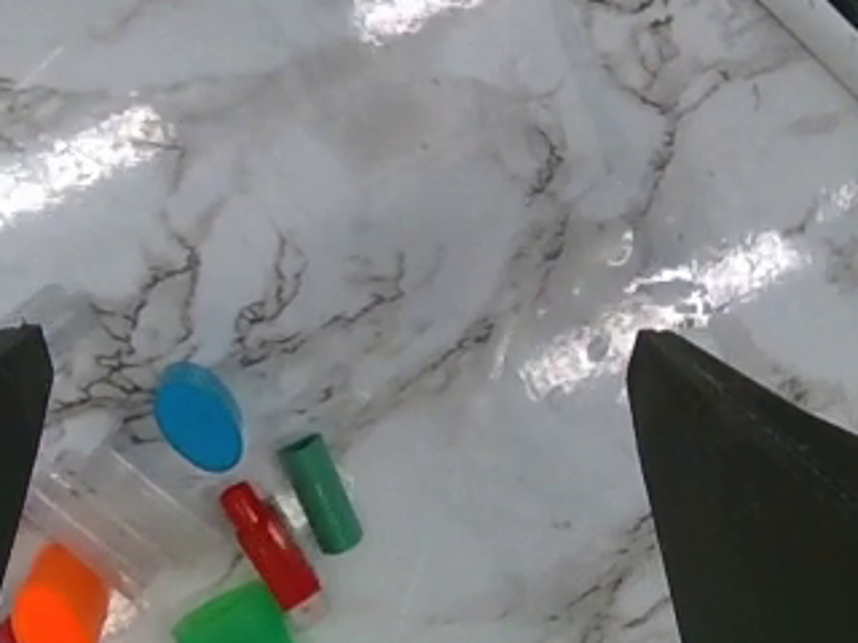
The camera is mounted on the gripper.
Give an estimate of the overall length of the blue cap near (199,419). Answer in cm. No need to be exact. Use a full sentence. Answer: Along its longest axis, the blue cap near (199,419) measures 3 cm.
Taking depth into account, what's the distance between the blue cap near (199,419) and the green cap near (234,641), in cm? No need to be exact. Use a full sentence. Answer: The distance of the blue cap near (199,419) from the green cap near (234,641) is about 6 cm.
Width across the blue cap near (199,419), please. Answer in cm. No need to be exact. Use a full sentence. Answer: From the image, the width of the blue cap near (199,419) is estimated at 2 cm.
